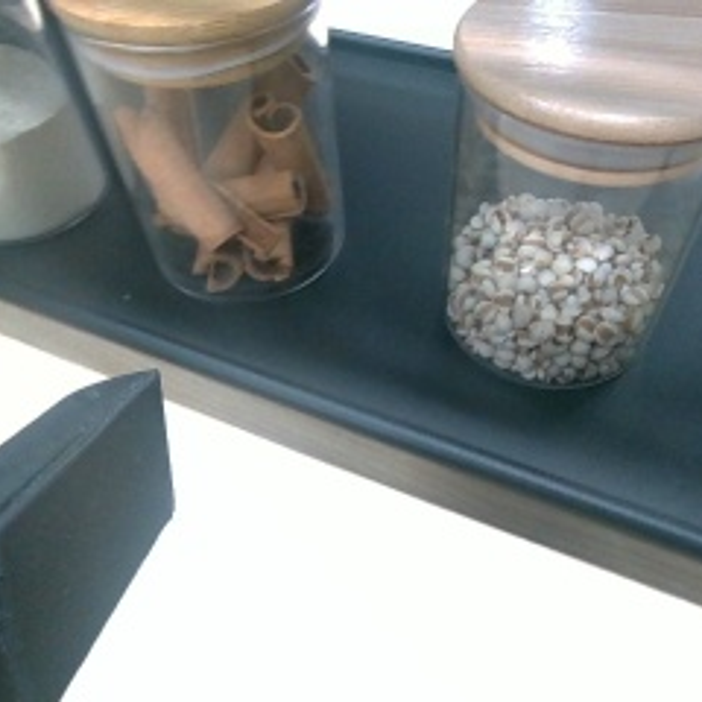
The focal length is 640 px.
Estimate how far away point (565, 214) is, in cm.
14.0
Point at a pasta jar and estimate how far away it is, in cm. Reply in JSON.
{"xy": [206, 77], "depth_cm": 14.8}
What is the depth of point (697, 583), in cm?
15.9
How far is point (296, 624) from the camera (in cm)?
15.4
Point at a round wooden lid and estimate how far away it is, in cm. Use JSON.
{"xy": [615, 71], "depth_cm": 12.5}
